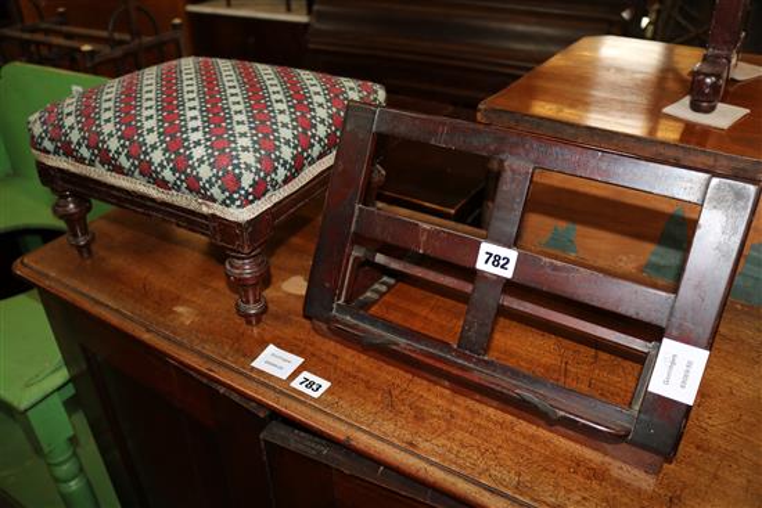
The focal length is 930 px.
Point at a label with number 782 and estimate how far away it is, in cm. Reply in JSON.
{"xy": [496, 259], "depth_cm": 92.3}
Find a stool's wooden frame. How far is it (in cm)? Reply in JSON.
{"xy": [209, 226], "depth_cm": 102.3}
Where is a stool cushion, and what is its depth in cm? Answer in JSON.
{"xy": [204, 132], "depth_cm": 101.3}
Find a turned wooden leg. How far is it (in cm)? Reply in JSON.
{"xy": [248, 284], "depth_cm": 104.9}
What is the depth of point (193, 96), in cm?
107.4
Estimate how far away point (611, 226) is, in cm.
122.4
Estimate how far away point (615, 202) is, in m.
1.23
